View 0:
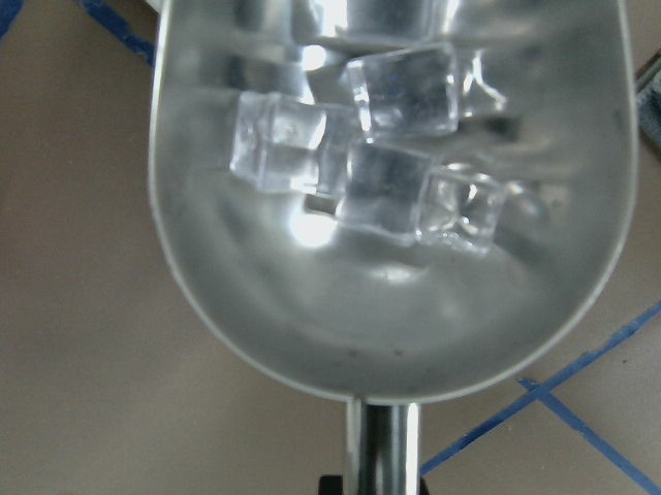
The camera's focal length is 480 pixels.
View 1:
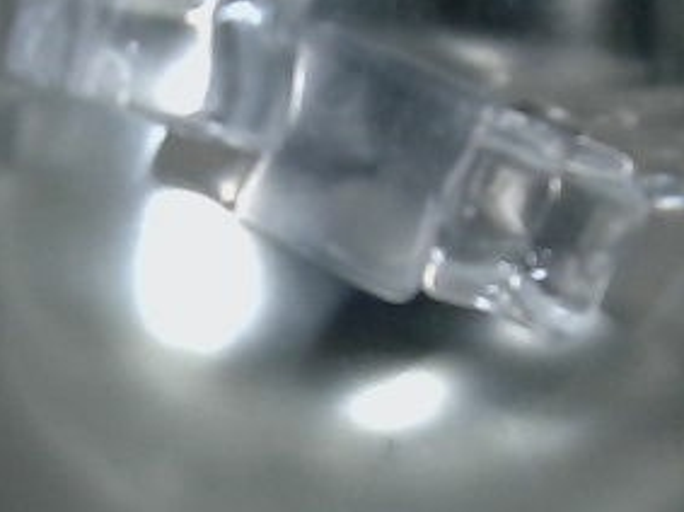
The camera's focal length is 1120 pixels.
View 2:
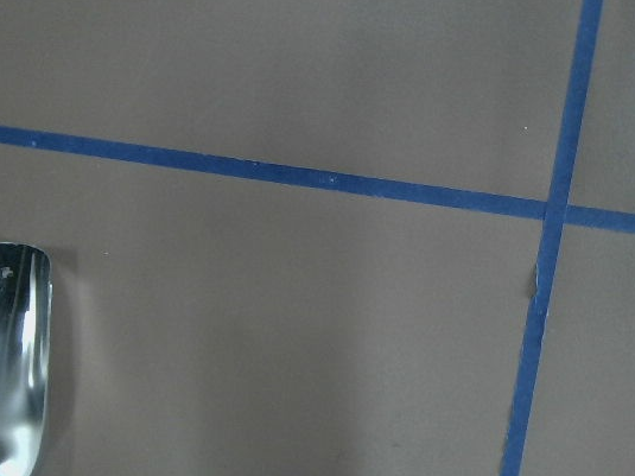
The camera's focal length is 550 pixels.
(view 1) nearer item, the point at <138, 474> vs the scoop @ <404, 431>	The point at <138, 474>.
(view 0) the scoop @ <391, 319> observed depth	13.1 centimetres.
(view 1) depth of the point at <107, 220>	13.8 centimetres.
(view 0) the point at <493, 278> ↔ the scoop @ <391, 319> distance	2.9 centimetres.
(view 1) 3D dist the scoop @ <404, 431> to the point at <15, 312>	5.5 centimetres.
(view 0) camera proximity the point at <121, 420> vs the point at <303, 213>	The point at <303, 213>.
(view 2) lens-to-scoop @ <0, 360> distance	31.4 centimetres.
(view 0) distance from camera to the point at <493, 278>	12.5 centimetres.
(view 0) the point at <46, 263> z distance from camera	29.3 centimetres.
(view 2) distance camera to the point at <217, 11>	29.8 centimetres.
